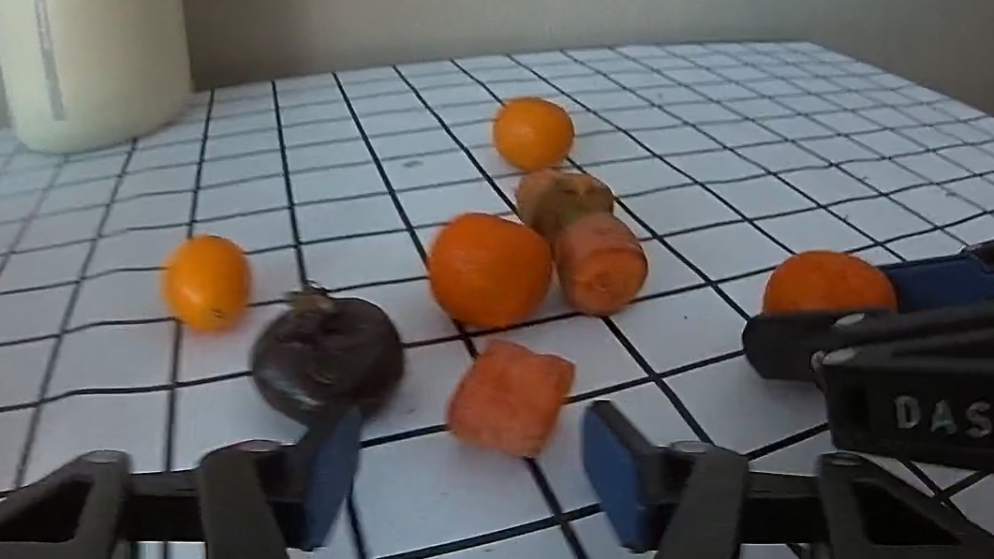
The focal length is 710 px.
[INFO] the carrot chunk width: 0.026 m
